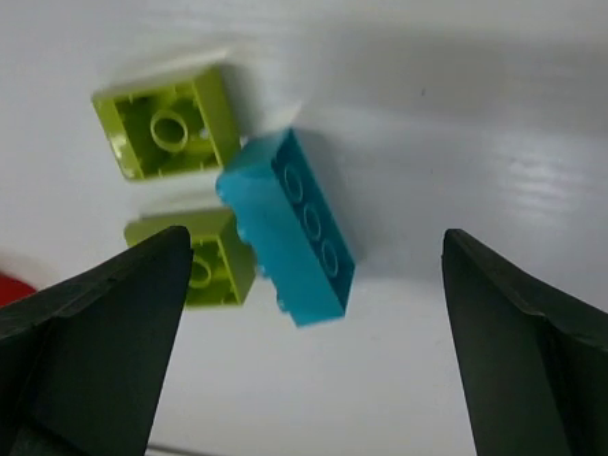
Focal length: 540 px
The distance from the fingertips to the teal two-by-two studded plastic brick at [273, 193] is 3 cm.
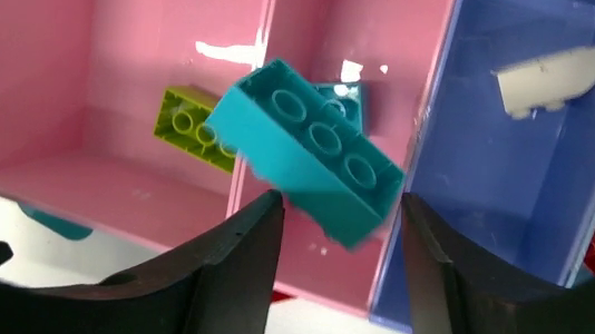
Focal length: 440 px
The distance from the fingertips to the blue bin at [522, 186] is 13 cm.
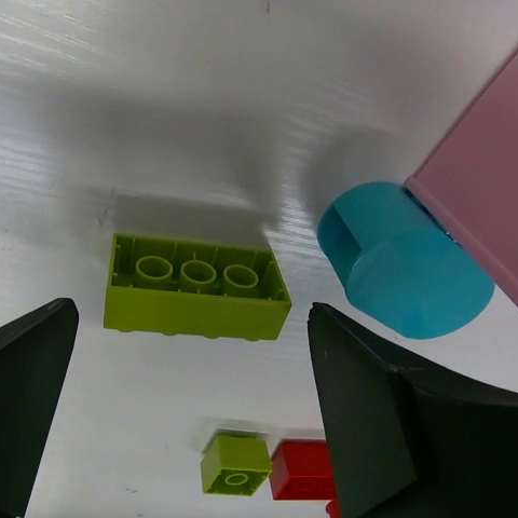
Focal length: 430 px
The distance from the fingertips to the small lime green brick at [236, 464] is 13 cm.
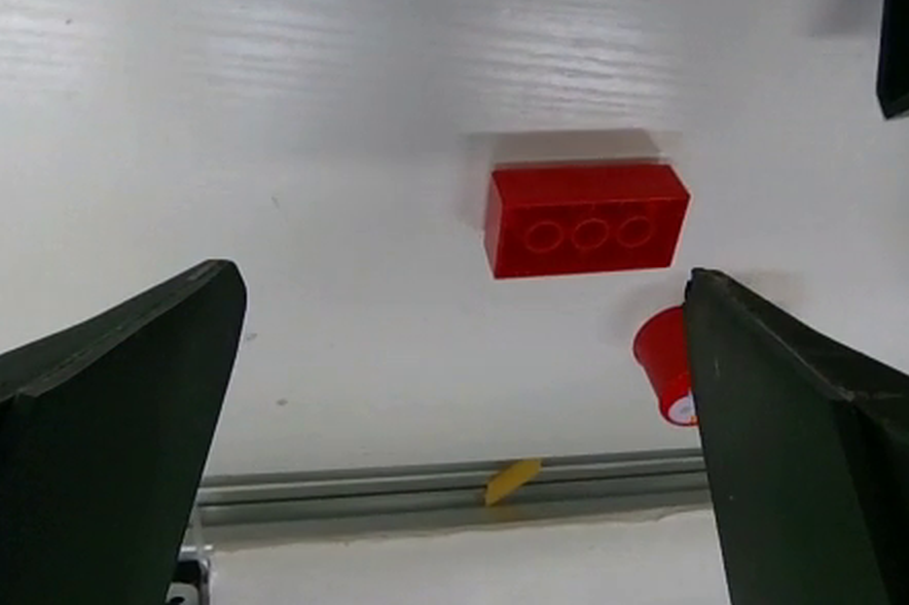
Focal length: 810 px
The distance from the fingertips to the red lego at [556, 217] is 12 cm.
